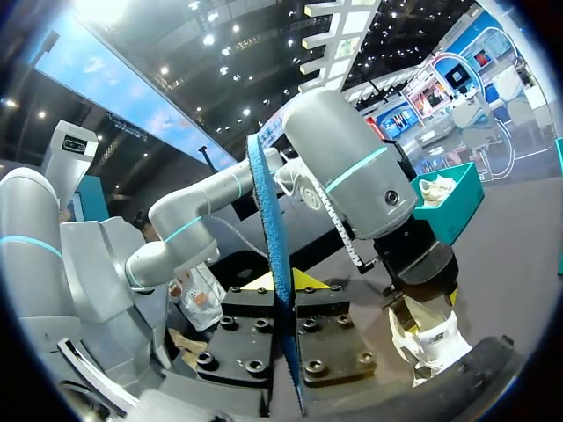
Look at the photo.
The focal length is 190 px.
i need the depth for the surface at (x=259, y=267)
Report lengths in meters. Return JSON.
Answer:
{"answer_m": 2.73}
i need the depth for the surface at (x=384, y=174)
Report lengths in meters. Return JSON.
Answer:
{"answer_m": 0.17}
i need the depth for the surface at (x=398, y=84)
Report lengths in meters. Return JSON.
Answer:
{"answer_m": 6.03}
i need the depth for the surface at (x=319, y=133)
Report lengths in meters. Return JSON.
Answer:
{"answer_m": 0.19}
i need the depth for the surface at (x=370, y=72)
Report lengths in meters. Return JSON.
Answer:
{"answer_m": 5.99}
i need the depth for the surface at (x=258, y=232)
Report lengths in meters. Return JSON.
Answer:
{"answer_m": 2.65}
